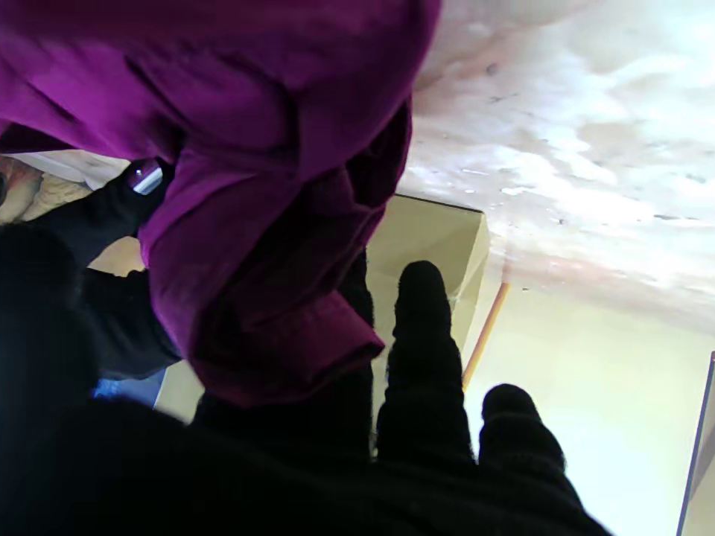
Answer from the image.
Comparing how far point [555, 237] and point [529, 378] are from the camera, the farther is point [529, 378].
The distance from point [529, 378] to point [456, 64] is 603 millimeters.
In the real scene, point [690, 260] and point [555, 237] are separated by 73 millimeters, point to point.
Point [396, 203] is at a depth of 294 millimeters.
From the lens, point [456, 64] is about 125 millimeters away.
In this image, the depth of point [493, 306] is roughly 675 millimeters.
